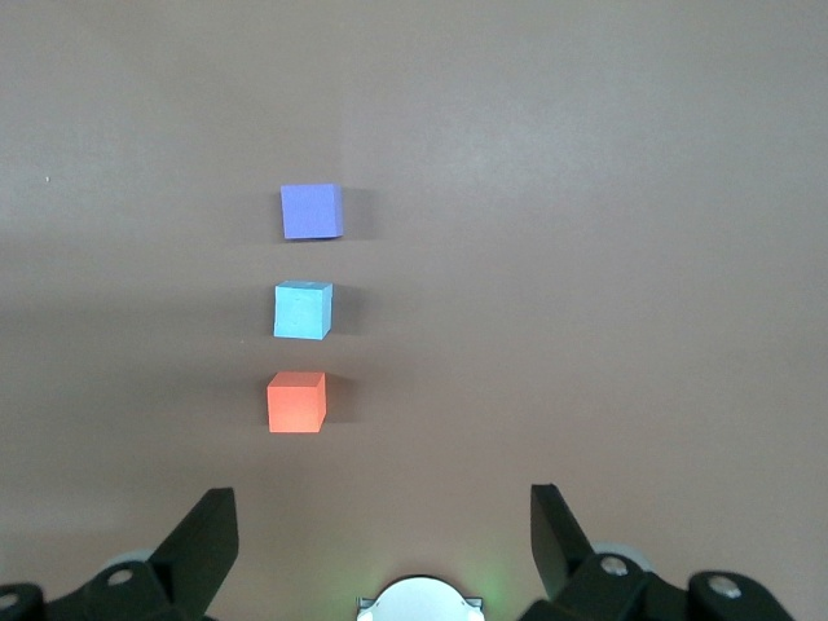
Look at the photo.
> Is the blue block located at (312, 207) wider than a width of 10 centimeters? (Y/N)
N
> Going from the blue block located at (312, 207) to the orange block located at (298, 406), what are the camera-frame left/right, up/down and forward/back distances? Round it.
3 centimeters to the left, 24 centimeters down, 5 centimeters forward
> Is a finger opening of 3 centimeters too small for the orange block located at (298, 406)? (Y/N)
Y
